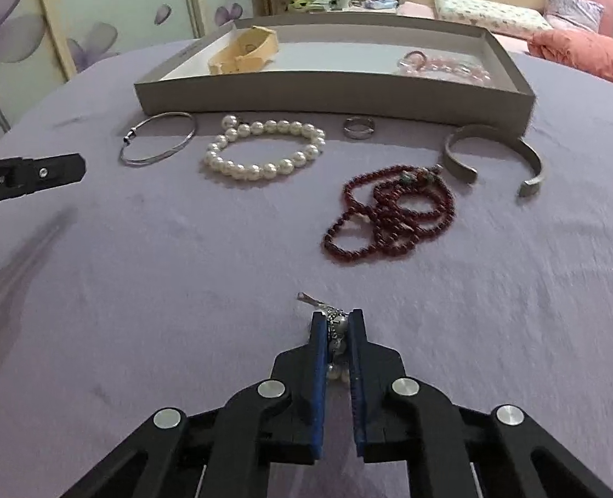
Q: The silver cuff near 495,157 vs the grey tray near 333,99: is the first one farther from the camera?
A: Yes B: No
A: B
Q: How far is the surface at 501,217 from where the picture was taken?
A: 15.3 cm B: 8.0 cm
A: A
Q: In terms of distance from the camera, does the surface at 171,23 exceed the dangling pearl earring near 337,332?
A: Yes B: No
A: A
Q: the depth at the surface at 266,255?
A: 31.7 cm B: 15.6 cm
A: B
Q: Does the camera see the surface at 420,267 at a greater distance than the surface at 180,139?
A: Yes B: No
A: B
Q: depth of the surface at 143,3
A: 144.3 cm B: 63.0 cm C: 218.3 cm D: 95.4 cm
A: D
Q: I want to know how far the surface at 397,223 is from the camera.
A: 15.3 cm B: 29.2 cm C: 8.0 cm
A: A
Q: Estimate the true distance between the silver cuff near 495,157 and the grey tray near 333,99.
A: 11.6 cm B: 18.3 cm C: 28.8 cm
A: A
